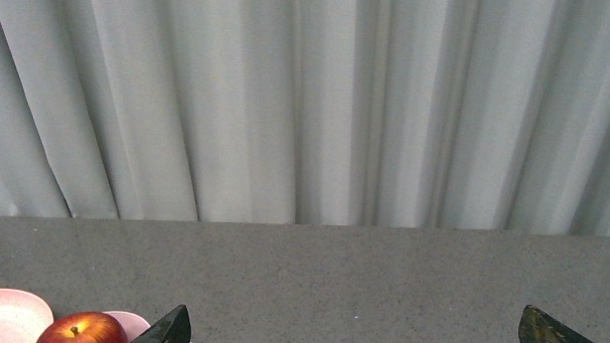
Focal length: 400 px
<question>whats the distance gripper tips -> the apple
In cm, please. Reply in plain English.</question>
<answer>Something like 35.2 centimeters.</answer>
